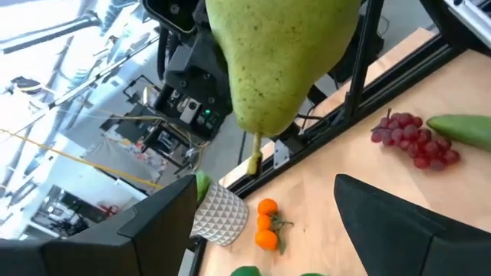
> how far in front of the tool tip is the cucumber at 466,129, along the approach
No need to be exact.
20 cm
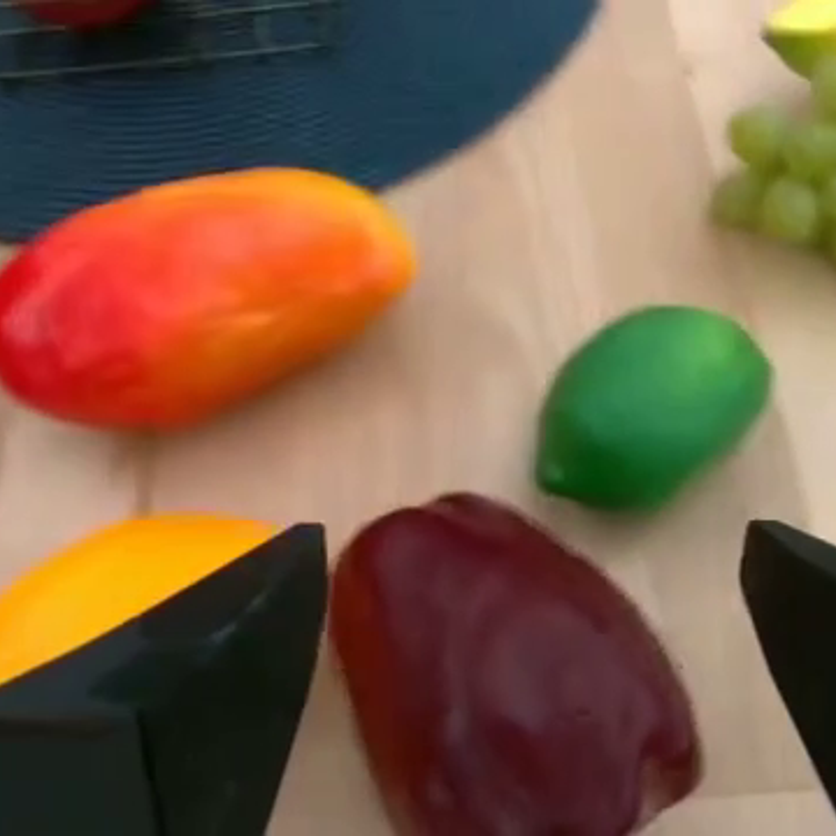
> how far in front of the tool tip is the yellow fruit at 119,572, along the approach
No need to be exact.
4 cm
